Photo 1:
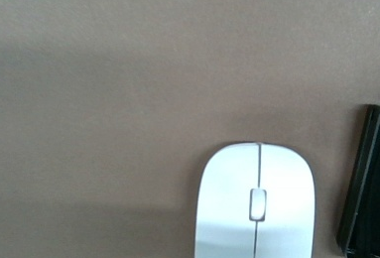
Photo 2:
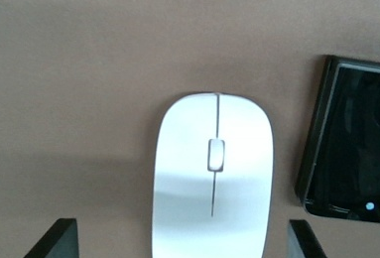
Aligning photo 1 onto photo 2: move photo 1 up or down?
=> Up.
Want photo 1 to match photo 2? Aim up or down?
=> Down.
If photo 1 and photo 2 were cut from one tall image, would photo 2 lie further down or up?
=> Down.
